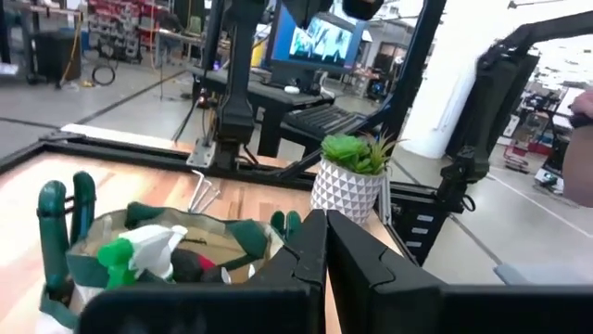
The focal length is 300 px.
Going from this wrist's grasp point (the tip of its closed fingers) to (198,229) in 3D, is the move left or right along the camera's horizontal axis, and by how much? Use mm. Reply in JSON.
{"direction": "left", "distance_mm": 107}

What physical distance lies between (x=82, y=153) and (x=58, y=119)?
2.742 m

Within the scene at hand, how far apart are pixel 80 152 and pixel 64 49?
4.014 m

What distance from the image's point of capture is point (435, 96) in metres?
3.721

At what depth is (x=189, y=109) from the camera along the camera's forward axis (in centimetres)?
378.4

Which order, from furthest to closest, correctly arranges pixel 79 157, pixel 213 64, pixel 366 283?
1. pixel 213 64
2. pixel 79 157
3. pixel 366 283

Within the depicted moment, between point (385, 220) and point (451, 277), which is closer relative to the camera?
point (385, 220)

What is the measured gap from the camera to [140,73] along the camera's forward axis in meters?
4.805

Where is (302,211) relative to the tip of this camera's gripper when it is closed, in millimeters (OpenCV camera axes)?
(-3, 68, 512)

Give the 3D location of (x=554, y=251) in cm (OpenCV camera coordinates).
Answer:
(208.1, 66.9, 242.1)

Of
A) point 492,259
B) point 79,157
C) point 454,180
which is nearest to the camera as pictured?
point 79,157

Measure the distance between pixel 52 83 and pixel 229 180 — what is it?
4104 mm

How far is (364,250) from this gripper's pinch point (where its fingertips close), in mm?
37

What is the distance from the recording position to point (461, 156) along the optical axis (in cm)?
74.9

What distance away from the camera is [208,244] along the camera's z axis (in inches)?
10.93

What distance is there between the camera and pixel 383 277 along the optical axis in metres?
0.060

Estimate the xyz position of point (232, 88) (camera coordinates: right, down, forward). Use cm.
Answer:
(-13.8, -16.6, 61.6)

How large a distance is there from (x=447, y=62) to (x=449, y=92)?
35.3cm

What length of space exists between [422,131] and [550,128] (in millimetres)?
1947

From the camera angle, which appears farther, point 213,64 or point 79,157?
point 213,64

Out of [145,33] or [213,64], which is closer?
[213,64]

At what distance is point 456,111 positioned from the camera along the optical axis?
3.717m

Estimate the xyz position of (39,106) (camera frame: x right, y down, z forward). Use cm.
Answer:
(-249.3, -60.9, 285.0)

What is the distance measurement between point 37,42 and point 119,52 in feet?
4.543

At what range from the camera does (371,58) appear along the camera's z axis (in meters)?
4.674

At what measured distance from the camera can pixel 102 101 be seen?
131.37 inches

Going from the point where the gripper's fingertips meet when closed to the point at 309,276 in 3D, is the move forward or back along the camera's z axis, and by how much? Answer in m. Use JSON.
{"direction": "back", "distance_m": 0.048}
